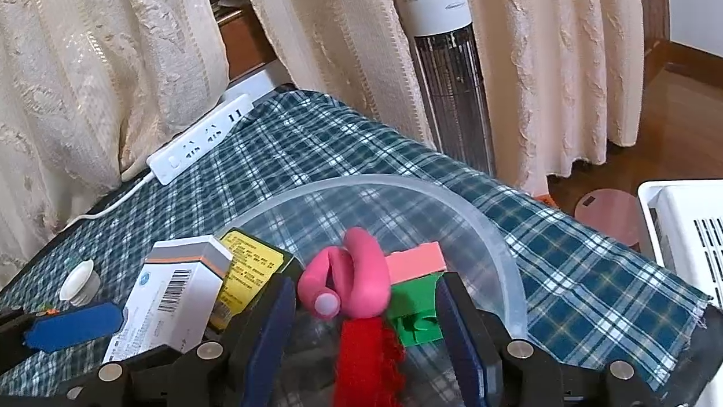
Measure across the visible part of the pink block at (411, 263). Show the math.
Physical size ≈ 2.8 cm
Opposite edges: (388, 270), (443, 254)
Apparent size = √((443 − 388)² + (270 − 254)²) = 57 px
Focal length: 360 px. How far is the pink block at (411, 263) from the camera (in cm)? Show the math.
Depth = focal length × physical size ÷ apparent size = 360 × 2.8 ÷ 57 = 17.7 cm
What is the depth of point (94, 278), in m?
0.310
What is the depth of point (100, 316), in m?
0.139
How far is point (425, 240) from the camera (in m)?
0.224
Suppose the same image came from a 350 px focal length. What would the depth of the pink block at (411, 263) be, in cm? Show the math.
Depth = focal length × physical size ÷ apparent size = 350 × 2.8 ÷ 57 = 17.2 cm
